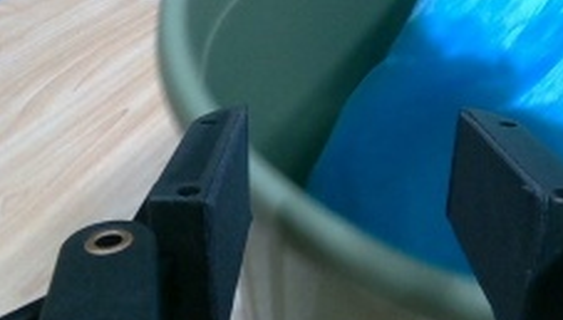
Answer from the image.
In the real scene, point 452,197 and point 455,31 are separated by 79 millimetres, point to point.
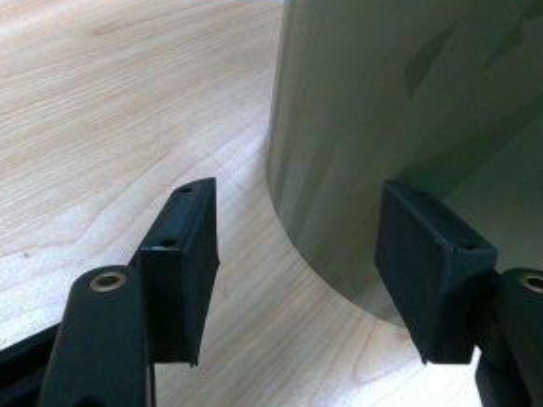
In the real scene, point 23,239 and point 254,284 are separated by 99 millimetres, point to point.
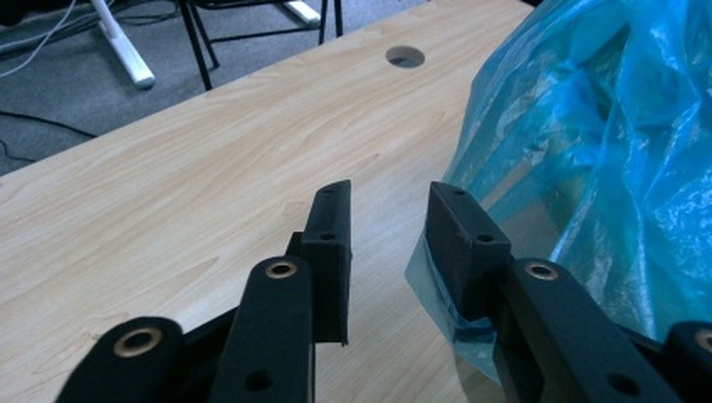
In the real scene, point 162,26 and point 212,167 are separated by 1638 millimetres, point to point.
